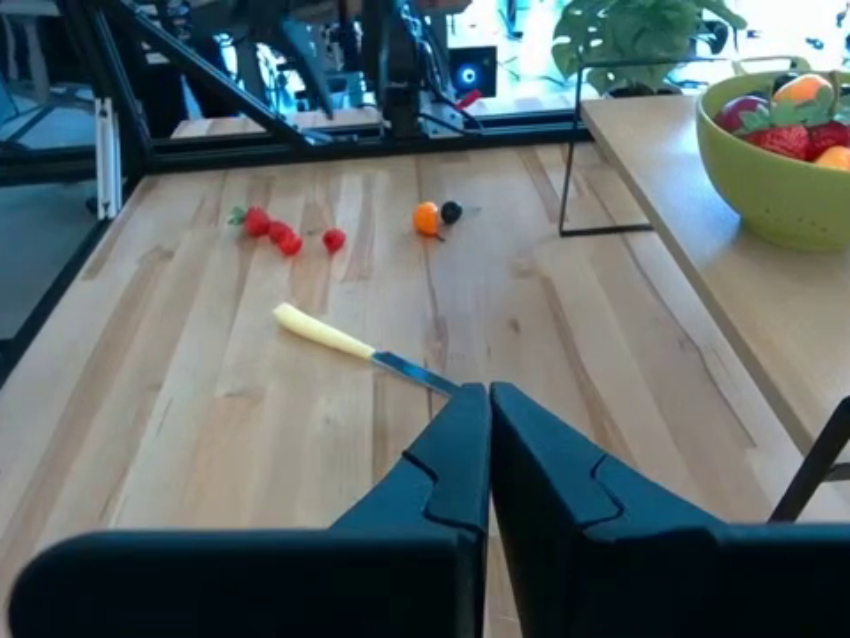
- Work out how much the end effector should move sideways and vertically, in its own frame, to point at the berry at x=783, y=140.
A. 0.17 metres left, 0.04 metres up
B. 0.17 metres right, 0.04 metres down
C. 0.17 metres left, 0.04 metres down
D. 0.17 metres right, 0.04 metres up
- D
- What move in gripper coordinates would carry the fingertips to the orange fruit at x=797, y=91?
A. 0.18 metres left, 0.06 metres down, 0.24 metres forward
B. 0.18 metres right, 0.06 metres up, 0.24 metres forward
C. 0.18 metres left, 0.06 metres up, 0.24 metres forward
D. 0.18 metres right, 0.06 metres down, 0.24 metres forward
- B
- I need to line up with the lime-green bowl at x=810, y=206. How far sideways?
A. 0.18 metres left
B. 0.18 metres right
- B
